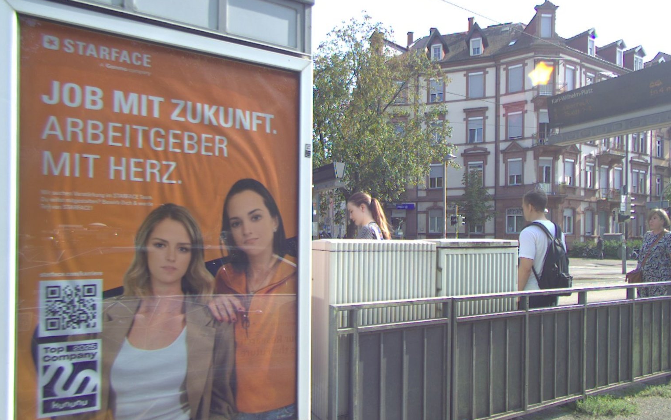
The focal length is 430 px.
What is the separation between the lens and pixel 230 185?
6.90ft

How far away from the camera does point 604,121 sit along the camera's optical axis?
200 inches

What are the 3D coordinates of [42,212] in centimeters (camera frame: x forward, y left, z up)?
(177, 115, -1)

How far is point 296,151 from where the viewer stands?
2243mm

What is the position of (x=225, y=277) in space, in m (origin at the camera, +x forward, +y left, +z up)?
(2.06, 0.52, -0.31)

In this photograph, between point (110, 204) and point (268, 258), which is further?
point (268, 258)

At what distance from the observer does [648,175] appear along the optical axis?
39970 mm

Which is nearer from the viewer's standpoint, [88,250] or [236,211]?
[88,250]

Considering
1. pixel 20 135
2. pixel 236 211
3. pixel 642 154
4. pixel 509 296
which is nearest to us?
pixel 20 135

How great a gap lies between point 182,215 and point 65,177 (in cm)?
46

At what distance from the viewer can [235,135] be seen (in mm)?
2117

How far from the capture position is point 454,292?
288 centimetres

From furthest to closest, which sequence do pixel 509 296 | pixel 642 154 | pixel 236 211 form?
1. pixel 642 154
2. pixel 509 296
3. pixel 236 211

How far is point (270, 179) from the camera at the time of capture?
2194mm

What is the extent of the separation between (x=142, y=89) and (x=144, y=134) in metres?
0.19

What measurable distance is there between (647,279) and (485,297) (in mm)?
3656

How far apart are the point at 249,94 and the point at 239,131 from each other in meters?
0.19

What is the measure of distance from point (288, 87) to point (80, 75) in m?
0.89

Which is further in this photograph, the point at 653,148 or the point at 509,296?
the point at 653,148

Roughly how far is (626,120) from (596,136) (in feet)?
1.42

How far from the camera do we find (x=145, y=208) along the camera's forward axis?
194 centimetres

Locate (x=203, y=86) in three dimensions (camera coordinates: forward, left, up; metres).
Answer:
(2.07, 0.60, 0.54)

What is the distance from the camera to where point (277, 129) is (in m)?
2.24
